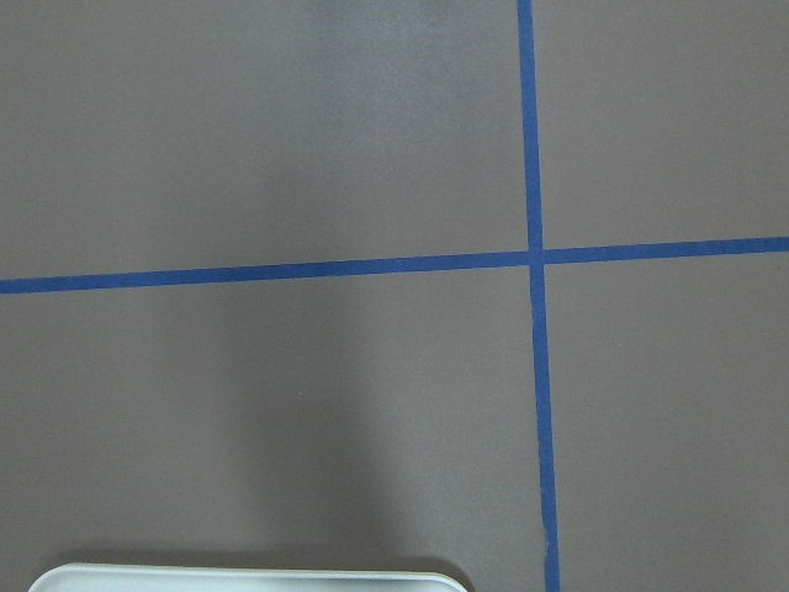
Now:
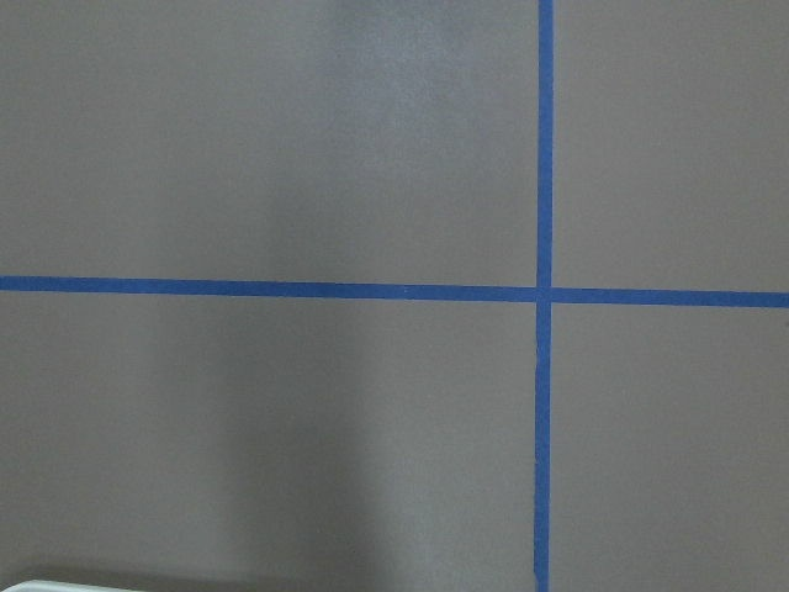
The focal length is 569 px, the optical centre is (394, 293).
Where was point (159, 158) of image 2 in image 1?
[41, 173]
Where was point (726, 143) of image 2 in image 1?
[574, 66]
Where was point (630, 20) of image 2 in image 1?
out of view
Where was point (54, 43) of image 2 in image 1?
out of view
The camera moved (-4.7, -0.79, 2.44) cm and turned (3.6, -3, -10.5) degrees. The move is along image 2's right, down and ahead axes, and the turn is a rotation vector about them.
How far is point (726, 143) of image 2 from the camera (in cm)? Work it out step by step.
Match in image 1: (574, 66)
Lens distortion: small
With the camera's turn undone = (574, 66) rotated by (-3.6, 3, 10.5) degrees = (638, 141)
Parallax in x = 638 - 726 = -88 px
Pixels from centre = 638 - 394 = 244 px
Depth = (focal length · move right - pixels from centre · move ahead) / parallax = (569 · (-4.7) - 244 · 2.44) / (-88) = (-2674.3 - 595.36) / (-88) = -3269.66 / (-88) = 37.2 cm
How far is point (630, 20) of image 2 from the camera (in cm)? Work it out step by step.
Match in image 1: out of view, so can't triangulate
Estimated depth ≈ 37.8 cm
